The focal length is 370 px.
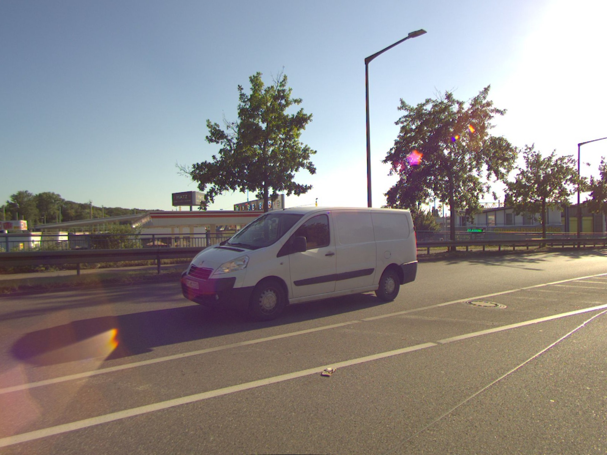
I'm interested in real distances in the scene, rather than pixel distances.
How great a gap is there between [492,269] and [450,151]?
27.3ft

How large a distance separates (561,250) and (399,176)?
13728 millimetres

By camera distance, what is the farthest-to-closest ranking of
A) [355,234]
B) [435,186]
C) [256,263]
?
[435,186], [355,234], [256,263]

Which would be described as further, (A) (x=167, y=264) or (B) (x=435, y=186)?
(B) (x=435, y=186)

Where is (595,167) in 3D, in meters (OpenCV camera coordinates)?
(27.91, -5.49, 36.74)

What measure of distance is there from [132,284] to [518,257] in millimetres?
18270

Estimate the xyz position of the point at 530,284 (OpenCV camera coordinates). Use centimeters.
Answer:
(626, 151, 1054)

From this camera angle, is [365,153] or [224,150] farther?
[365,153]

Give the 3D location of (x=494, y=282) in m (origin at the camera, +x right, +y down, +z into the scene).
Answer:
(5.36, 1.48, 10.68)

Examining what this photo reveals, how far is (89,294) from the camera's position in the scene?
24.8ft

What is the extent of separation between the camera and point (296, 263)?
644 centimetres

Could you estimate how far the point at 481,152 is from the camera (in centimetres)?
2122

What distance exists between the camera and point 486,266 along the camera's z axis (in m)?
14.7

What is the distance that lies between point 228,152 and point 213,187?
1683 millimetres

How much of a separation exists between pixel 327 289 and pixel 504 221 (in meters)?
56.9

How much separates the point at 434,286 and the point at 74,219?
35345 mm

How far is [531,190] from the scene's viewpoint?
30.2 meters

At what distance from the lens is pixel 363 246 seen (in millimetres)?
7454

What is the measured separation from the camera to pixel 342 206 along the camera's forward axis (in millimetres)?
8029

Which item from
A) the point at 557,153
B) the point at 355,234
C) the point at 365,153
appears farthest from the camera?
the point at 557,153

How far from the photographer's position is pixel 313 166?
14.0m

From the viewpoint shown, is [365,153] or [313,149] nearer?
[313,149]

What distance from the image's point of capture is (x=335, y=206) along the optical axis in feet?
26.3
